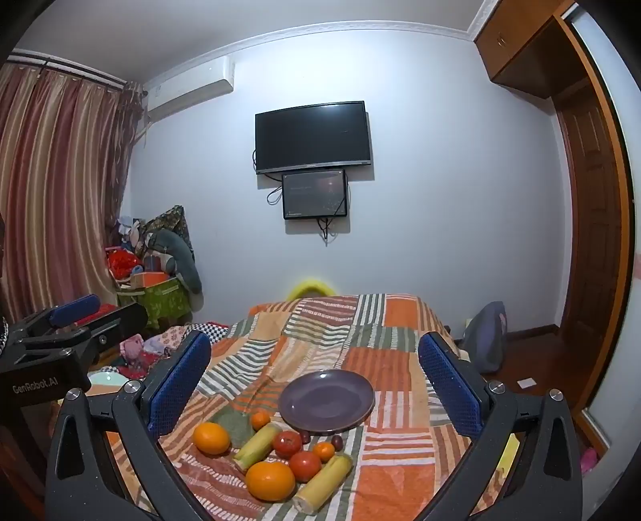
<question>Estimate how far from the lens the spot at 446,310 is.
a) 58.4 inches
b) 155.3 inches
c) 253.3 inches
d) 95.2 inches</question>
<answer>a</answer>
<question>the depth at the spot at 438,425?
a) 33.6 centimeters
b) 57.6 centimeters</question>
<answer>a</answer>
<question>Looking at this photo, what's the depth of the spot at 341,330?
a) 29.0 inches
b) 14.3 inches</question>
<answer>a</answer>
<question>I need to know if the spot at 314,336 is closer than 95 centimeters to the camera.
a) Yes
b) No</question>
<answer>a</answer>
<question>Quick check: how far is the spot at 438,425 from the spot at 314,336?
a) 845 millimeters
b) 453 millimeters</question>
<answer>b</answer>
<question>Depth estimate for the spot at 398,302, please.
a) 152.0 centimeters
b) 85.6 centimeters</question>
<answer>b</answer>
